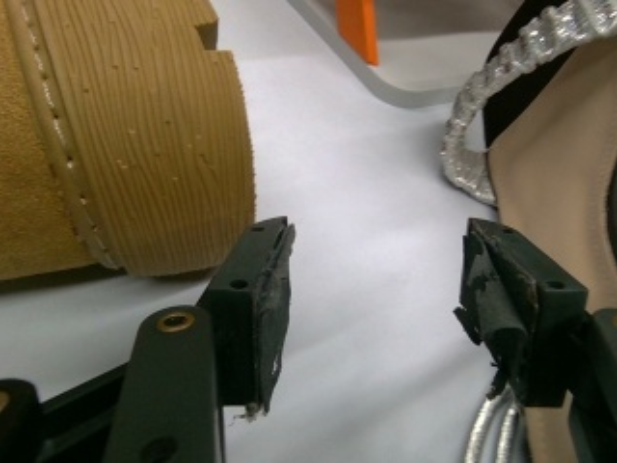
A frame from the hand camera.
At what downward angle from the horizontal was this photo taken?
51°

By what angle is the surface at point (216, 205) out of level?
78°

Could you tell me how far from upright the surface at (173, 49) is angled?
67°

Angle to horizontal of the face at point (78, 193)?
69°

